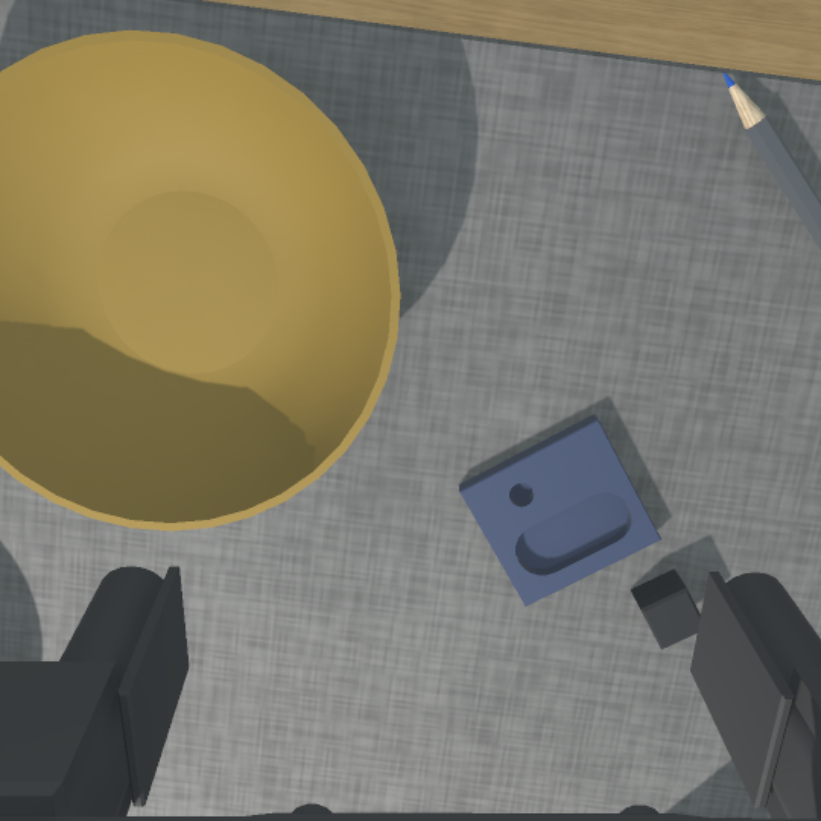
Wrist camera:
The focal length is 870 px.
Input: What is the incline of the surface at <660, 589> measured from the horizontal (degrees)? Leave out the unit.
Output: 90
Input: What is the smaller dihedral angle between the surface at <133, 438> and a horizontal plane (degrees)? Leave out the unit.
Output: 45
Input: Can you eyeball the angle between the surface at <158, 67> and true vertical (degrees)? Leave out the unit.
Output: 30
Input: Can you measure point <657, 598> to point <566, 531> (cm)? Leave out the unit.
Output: 4
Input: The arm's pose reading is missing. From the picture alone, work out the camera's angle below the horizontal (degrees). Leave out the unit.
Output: 76
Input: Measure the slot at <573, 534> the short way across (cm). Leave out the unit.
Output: 2
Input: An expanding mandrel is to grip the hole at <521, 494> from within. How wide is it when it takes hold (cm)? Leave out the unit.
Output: 1
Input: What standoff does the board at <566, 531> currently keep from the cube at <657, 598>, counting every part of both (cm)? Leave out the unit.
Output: 2
